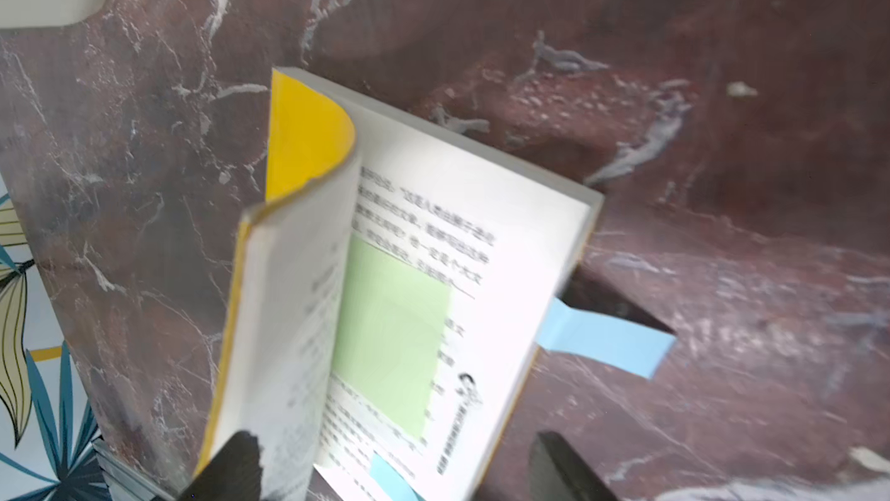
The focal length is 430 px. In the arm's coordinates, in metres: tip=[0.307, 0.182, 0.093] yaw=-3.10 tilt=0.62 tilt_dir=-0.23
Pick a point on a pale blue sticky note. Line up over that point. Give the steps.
Pale blue sticky note: at (615, 341)
Where the gripper would land: (511, 309)
Gap right in the image ≈ 0.033 m
Gap up in the image ≈ -0.007 m
Image right, in the arm's axes = (cos(yaw), sin(yaw)) = (cos(-3.10), sin(-3.10)) = (-0.999, -0.042)
Image up, in the arm's axes = (-sin(yaw), cos(yaw)) = (0.042, -0.999)
Move = gap right · image right + gap up · image up = 0.033 · (-0.999, -0.042) + (-0.007) · (0.042, -0.999) = (-0.033, 0.006) m
Target = tip + move = (0.307, 0.182) + (-0.033, 0.006) = (0.274, 0.188) m
Length of the move = √((-0.033)² + 0.006²) = 0.034 m
Lined up before moving (within 0.02 m)? 0.034 ≥ 0.02, so no
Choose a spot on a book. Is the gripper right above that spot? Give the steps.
Book: at (409, 244)
Where the gripper would land: (511, 309)
Gap right in the image ≈ -0.041 m
Gap up in the image ≈ 0.016 m
Image right, in the arm's axes = (cos(yaw), sin(yaw)) = (cos(-3.10), sin(-3.10)) = (-0.999, -0.042)
Image up, in the arm's axes = (-sin(yaw), cos(yaw)) = (0.042, -0.999)
Move = gap right · image right + gap up · image up = -0.041 · (-0.999, -0.042) + 0.016 · (0.042, -0.999) = (0.042, -0.014) m
Target = tip + move = (0.307, 0.182) + (0.042, -0.014) = (0.349, 0.168) m
Length of the move = √(0.042² + (-0.014)²) = 0.044 m
Lined up (within 0.02 m)? 0.044 ≥ 0.02, so no
